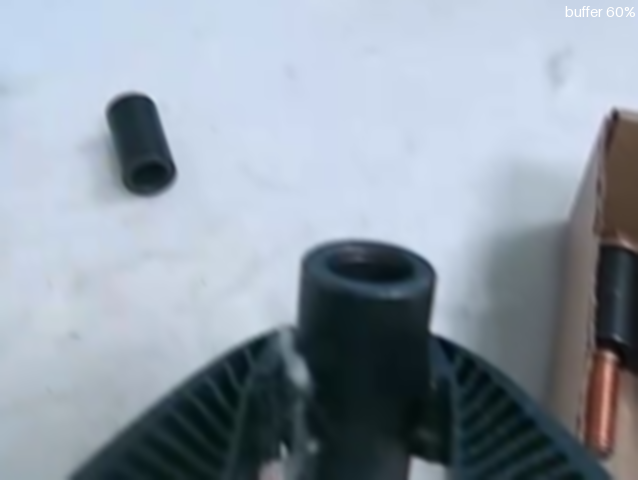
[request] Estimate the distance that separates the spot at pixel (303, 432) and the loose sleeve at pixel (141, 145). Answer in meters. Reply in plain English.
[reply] Best guess: 0.171 m.
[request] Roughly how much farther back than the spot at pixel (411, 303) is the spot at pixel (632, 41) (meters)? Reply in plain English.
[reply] That's about 0.237 m.
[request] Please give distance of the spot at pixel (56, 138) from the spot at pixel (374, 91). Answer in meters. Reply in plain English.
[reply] approx 0.119 m
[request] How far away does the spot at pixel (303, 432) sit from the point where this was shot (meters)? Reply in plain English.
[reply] 0.126 m.
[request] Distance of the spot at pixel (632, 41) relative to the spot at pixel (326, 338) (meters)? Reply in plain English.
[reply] 0.290 m or so.
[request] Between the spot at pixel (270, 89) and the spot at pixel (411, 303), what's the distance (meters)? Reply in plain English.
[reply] I get 0.218 m.
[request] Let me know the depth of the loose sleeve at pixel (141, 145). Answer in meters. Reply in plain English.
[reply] I'd say 0.276 m.
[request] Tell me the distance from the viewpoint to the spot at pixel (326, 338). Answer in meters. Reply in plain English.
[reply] The depth is 0.121 m.
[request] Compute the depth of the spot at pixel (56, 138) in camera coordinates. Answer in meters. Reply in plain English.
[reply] The camera is 0.301 m from the spot at pixel (56, 138).
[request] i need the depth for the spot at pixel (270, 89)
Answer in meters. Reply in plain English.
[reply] 0.324 m.
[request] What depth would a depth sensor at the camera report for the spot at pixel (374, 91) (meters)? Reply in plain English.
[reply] Roughly 0.326 m.
